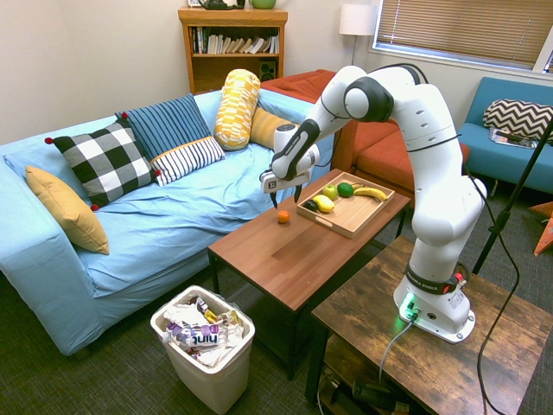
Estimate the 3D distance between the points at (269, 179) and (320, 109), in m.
0.385
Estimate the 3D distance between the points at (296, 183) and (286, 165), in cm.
25.6
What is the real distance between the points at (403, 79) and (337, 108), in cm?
18.0
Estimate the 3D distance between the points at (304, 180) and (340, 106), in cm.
46.0
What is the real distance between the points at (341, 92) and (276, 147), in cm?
36.4
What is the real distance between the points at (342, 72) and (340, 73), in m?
0.008
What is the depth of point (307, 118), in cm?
98.6
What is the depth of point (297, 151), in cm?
103.5
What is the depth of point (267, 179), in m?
1.265
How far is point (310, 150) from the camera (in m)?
1.140
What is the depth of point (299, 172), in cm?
112.4
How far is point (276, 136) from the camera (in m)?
1.175
